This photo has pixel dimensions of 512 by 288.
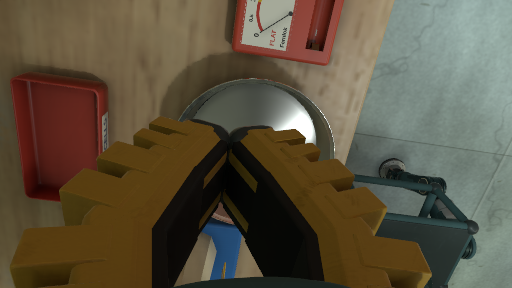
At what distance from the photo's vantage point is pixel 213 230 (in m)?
0.372

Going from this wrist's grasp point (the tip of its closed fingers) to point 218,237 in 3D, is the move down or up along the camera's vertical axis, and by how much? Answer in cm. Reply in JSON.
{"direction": "down", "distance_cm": 9.1}

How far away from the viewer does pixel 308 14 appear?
0.283 meters

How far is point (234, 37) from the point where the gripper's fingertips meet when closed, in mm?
200

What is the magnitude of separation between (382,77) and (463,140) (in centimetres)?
40.7

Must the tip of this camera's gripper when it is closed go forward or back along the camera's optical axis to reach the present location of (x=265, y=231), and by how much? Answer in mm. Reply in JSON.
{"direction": "back", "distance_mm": 19}

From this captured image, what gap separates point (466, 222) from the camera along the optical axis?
2.684ft

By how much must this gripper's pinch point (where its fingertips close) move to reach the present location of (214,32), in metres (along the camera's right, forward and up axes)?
(-0.027, 0.191, 0.110)

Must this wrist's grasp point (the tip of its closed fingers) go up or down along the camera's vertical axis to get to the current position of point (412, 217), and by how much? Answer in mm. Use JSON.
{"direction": "down", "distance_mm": 159}

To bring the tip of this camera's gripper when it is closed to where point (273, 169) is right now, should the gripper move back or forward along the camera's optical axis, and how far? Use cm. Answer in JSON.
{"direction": "back", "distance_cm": 1.8}

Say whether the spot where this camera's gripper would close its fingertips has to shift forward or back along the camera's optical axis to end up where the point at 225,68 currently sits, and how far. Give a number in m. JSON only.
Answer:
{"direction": "forward", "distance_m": 0.205}

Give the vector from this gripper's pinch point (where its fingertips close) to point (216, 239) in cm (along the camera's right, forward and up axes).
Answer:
(-3.3, 26.0, -9.3)

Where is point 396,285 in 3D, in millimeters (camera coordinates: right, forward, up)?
(31, 75, -31)

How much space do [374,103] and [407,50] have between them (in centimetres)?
19.8

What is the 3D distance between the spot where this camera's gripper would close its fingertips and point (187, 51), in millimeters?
225

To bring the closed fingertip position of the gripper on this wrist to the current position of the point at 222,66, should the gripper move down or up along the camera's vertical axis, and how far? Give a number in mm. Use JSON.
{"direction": "up", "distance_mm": 83}

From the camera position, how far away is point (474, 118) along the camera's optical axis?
1229 mm

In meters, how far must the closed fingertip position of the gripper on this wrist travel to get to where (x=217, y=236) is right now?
0.275

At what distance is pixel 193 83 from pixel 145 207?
0.263 m

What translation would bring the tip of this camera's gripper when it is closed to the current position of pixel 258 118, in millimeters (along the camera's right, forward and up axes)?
(13, 213, 35)
